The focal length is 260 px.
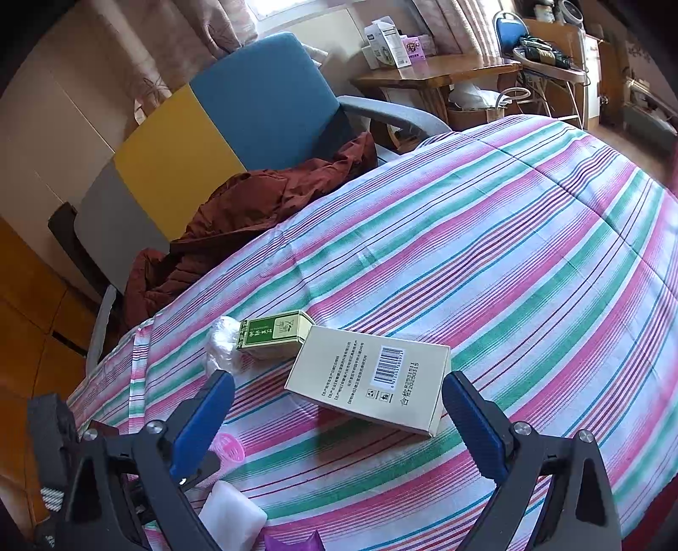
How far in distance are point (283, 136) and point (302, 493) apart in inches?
34.24

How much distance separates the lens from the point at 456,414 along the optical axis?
0.095 m

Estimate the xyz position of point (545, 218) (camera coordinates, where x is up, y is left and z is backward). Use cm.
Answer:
(8.2, -21.8, -20.0)

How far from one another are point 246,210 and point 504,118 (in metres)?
0.516

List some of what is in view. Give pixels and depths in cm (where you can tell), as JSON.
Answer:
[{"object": "pink pack", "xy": [229, 449], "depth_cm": 20.4}, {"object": "wooden desk", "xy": [436, 76]}, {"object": "beige box", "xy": [373, 373], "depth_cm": 14.7}, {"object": "crumpled plastic wad", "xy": [220, 343], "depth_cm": 24.0}, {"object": "brown jacket", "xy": [254, 211], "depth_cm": 44.0}, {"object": "green box", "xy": [276, 334], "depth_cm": 22.1}]

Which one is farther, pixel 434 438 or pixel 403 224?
pixel 403 224

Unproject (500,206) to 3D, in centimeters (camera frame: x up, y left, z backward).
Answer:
(9.8, -17.5, -22.9)

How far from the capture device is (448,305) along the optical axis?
20.3cm

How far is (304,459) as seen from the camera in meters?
0.178

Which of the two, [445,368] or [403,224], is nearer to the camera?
[445,368]

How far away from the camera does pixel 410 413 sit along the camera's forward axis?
125 mm

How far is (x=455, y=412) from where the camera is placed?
95mm

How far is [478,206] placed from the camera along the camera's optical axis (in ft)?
0.800

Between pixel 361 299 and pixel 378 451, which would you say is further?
pixel 361 299

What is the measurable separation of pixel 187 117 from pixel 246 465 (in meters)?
0.915

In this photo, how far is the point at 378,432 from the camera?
171mm

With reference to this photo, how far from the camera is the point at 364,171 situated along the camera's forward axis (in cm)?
49.1

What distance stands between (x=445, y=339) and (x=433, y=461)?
0.305 ft
